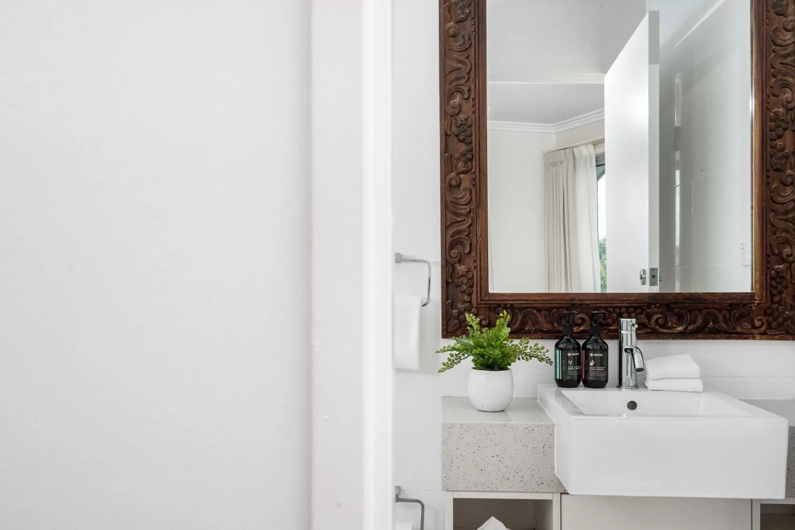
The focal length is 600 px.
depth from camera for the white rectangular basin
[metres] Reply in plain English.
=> The range from the camera to the white rectangular basin is 1.15 meters.
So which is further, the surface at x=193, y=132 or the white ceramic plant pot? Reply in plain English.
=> Between the white ceramic plant pot and the surface at x=193, y=132, the one that lies farther from the camera is the white ceramic plant pot.
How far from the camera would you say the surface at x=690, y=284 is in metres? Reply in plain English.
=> From the lens, the surface at x=690, y=284 is about 1.53 meters away.
